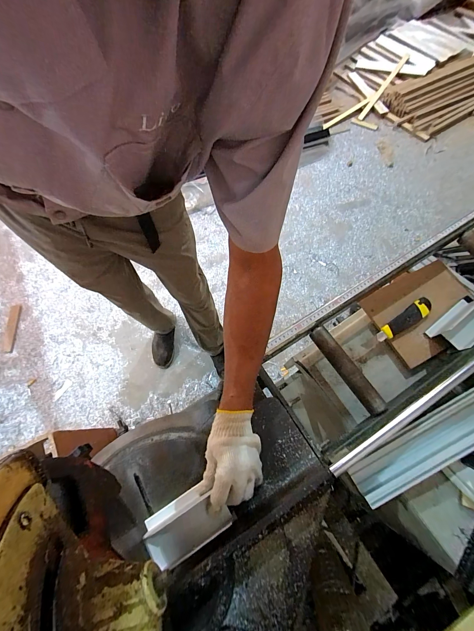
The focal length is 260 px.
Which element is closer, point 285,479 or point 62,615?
point 62,615

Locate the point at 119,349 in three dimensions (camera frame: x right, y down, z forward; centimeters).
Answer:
(-56.6, 16.5, 126.2)

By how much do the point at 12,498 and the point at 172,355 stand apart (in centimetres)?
104.1

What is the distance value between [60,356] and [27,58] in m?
1.392

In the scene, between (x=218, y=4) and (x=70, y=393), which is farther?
(x=70, y=393)

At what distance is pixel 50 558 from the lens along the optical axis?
0.629 ft

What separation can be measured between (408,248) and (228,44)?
1.626 m

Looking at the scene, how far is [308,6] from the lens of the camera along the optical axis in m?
0.160

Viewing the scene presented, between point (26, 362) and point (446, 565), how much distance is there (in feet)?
5.288

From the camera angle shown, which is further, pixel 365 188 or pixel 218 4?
pixel 365 188

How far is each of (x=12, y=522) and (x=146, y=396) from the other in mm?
1033

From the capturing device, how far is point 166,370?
47.73 inches

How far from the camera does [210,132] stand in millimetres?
215

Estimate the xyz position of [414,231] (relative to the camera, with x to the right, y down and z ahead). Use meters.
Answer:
(1.019, -0.482, 1.530)

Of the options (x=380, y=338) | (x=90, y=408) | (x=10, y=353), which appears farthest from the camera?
(x=10, y=353)

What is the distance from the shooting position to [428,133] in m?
1.835

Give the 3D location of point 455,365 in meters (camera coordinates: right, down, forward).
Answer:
(0.454, 0.105, 0.548)

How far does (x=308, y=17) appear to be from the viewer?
164mm

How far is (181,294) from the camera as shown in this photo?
0.733m

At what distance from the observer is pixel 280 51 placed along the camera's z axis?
0.169 meters

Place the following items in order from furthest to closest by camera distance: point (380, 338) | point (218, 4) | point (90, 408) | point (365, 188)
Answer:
point (365, 188)
point (90, 408)
point (380, 338)
point (218, 4)

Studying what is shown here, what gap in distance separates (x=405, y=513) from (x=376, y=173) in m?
1.839

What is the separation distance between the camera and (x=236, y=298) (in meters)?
0.384
